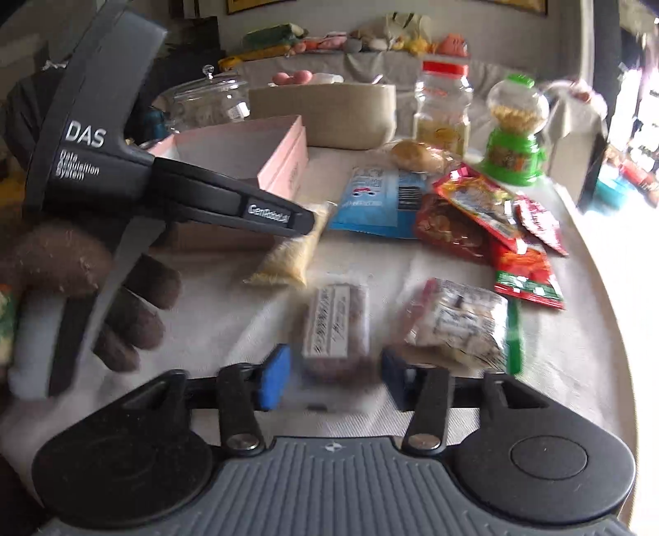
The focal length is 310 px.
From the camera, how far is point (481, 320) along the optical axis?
16.0 centimetres

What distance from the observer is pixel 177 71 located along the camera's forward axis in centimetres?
164.1

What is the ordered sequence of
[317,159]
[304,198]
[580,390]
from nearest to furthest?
[580,390], [304,198], [317,159]

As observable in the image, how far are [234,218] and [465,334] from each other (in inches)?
5.06

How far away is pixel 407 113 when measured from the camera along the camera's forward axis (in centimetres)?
128.9

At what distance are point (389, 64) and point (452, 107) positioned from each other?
1745 millimetres

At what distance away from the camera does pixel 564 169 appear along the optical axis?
1.153 meters

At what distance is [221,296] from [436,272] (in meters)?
0.161

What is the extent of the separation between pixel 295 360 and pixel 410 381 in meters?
0.088

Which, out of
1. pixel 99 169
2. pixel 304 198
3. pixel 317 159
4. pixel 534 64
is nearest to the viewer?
pixel 99 169

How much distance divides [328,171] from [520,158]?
0.838ft

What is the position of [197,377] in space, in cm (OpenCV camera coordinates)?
(-8.1, 5.8, 16.3)

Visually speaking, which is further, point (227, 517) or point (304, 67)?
point (304, 67)

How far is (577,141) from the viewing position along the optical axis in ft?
3.358

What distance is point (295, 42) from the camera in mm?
1724

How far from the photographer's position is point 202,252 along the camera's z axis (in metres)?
0.261

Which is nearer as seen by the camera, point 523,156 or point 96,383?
point 96,383

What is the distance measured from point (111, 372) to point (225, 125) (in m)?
0.348

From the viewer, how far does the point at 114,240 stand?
0.281 feet

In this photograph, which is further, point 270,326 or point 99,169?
point 270,326

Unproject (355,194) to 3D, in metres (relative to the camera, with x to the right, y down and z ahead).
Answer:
(0.020, -0.080, 0.285)

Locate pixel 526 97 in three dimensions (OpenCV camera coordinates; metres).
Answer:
(0.245, -0.232, 0.282)

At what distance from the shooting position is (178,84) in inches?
66.30
